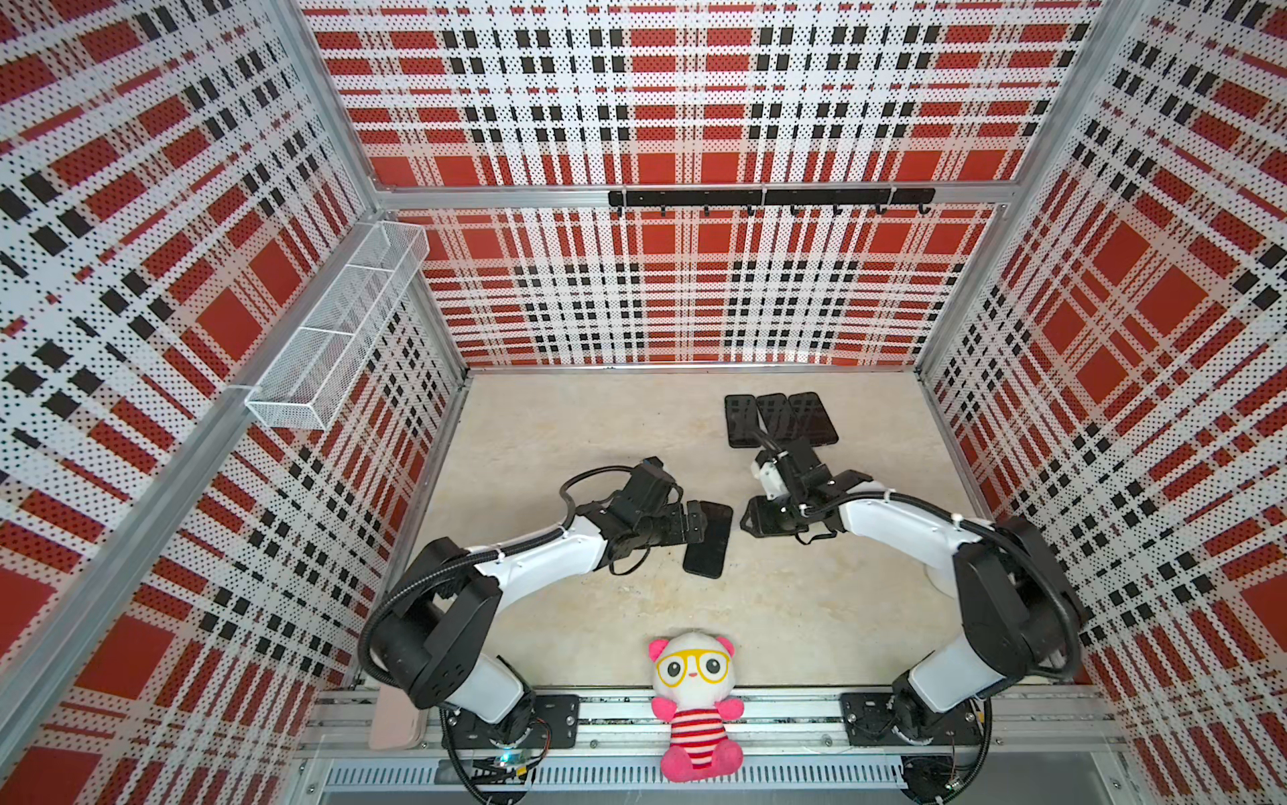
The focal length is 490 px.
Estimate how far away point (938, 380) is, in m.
1.233
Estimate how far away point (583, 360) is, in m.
1.276
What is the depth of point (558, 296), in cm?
112.0
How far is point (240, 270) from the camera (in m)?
0.648
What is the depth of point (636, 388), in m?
1.212
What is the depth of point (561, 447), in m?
1.089
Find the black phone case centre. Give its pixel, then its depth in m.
(744, 428), 1.132 m
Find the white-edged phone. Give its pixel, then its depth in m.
(810, 412), 1.145 m
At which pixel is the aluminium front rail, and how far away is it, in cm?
(620, 722), 76.0 cm
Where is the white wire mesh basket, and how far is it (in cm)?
(304, 387), 69.3 cm
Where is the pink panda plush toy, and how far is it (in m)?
(694, 671), 0.722 m
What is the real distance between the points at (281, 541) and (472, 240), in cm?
63.5
